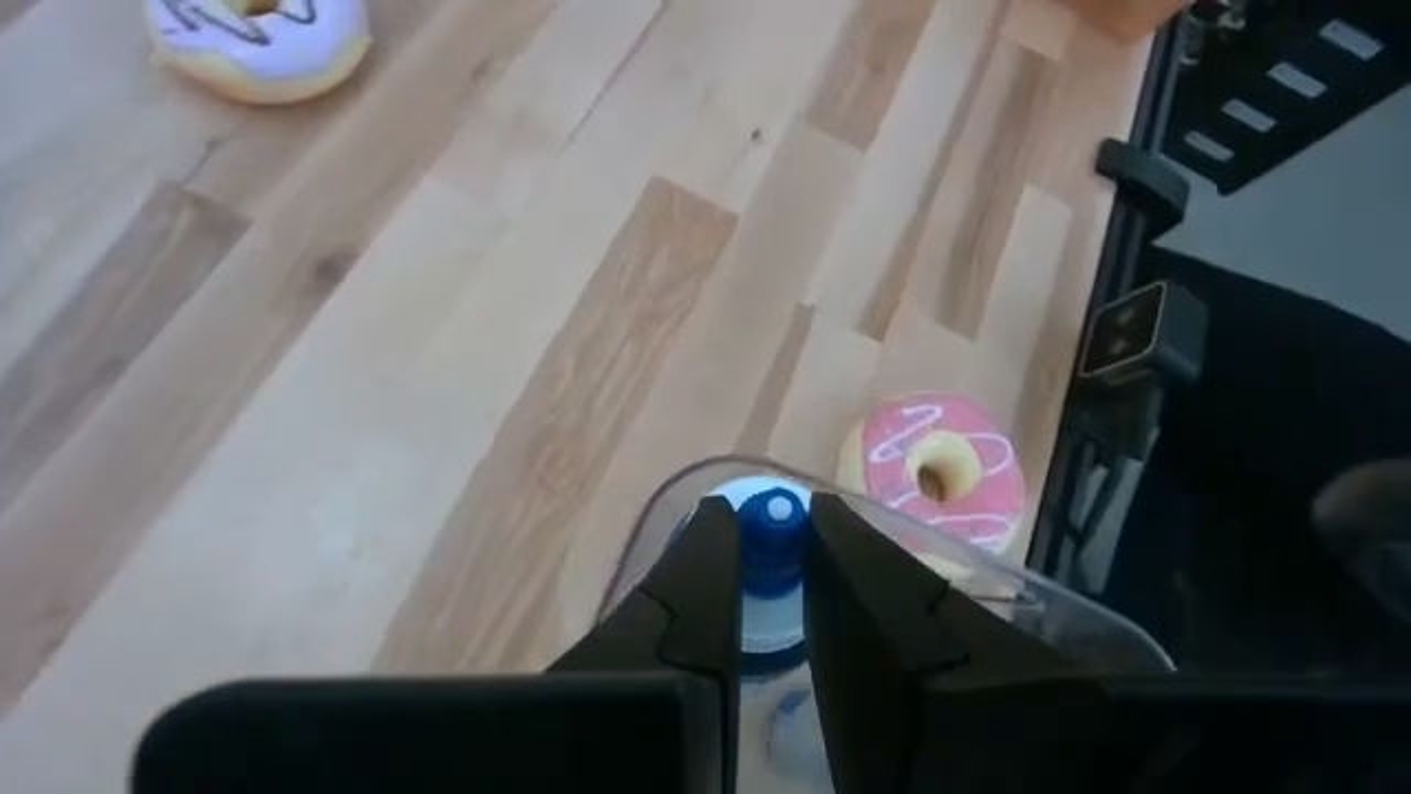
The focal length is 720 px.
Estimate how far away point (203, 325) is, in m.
0.277
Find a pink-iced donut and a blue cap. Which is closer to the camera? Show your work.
Pink-iced donut: pixel (929, 462), depth ≈ 30.4 cm
Blue cap: pixel (772, 514), depth ≈ 10.4 cm
Compare the depths: 10.4 < 30.4
Answer: blue cap
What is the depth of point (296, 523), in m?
0.262
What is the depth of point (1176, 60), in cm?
46.8
